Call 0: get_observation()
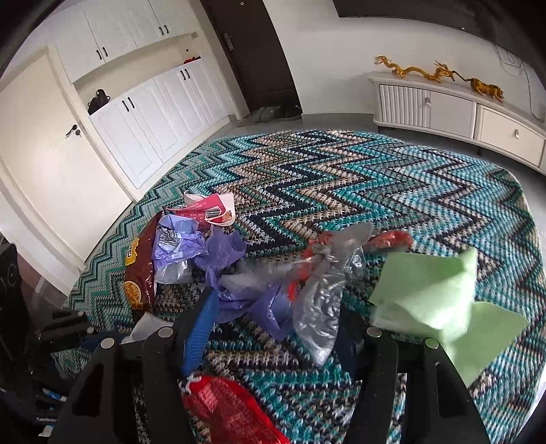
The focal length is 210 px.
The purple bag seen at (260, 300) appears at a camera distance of 11.7 cm.
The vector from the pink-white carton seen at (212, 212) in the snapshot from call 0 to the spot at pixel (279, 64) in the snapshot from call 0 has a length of 222.0 cm.
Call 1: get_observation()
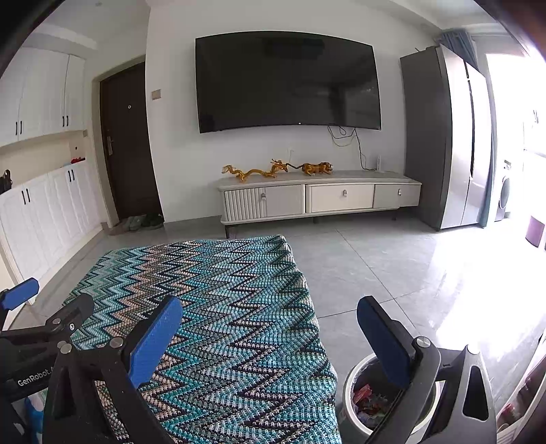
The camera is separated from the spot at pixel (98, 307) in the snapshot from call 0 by 19.5 cm.
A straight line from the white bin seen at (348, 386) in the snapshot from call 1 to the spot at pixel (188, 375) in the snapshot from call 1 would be 34.4 cm long.
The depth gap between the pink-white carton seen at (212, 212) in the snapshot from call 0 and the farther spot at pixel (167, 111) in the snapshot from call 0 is 139.6 cm.
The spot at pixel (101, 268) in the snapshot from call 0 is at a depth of 25.1 cm.
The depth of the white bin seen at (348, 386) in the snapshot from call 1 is 35.4 cm.
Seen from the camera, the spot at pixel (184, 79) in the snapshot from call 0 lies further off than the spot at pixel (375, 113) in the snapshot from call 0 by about 62.2 cm.
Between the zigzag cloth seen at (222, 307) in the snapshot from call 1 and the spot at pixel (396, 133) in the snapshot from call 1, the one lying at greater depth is the spot at pixel (396, 133) in the snapshot from call 1.
